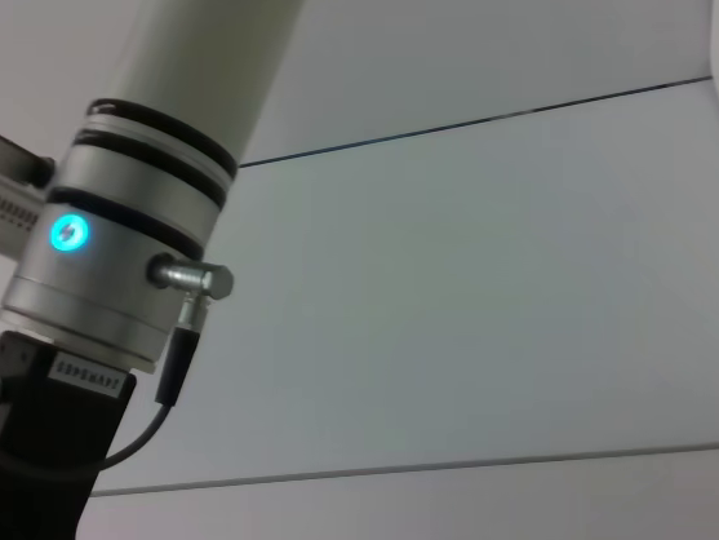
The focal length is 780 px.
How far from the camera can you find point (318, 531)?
1.725 feet

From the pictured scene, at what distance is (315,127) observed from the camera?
71.6 cm

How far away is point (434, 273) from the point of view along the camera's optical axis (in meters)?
0.63

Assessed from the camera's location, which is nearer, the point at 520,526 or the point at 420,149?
the point at 520,526

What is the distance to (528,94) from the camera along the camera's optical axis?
67.3cm

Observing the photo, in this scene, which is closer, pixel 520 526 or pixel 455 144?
pixel 520 526

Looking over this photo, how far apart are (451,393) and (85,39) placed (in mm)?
447

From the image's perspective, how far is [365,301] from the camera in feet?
2.06

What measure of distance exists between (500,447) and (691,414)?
0.12m

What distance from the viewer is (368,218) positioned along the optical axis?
67.9 cm

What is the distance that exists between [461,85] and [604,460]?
1.075 ft

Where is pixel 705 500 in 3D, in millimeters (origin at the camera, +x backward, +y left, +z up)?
(-491, -212, -142)

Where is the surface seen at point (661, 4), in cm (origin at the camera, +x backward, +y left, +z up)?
(-61.6, -22.9, 20.2)

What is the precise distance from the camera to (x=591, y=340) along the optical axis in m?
0.57

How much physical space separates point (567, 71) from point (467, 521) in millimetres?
371

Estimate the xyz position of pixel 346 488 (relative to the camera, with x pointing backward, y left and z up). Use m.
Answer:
(-0.539, 0.009, -0.151)

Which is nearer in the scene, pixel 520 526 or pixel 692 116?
pixel 520 526

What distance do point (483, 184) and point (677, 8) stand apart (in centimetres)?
19.4

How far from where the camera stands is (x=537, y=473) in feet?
1.71

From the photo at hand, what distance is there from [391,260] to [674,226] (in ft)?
0.71

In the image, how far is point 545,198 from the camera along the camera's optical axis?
0.65 m
